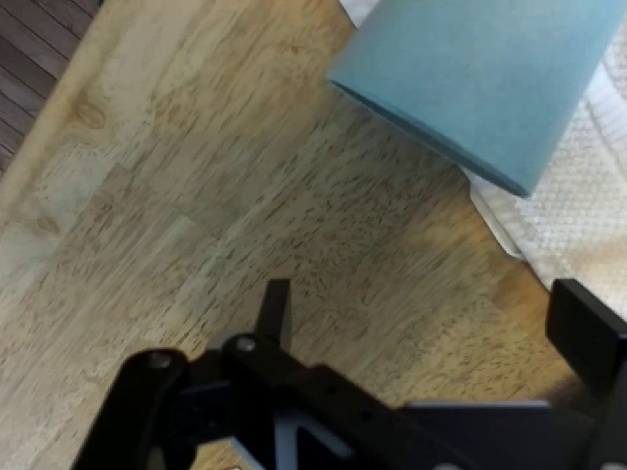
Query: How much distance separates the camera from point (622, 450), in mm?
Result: 71
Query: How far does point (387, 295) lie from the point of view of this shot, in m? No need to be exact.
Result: 0.27
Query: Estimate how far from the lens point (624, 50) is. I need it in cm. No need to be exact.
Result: 21
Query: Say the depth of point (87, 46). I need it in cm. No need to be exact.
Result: 23
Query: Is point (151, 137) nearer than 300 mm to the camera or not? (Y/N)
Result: Y
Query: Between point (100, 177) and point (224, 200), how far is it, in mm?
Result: 66
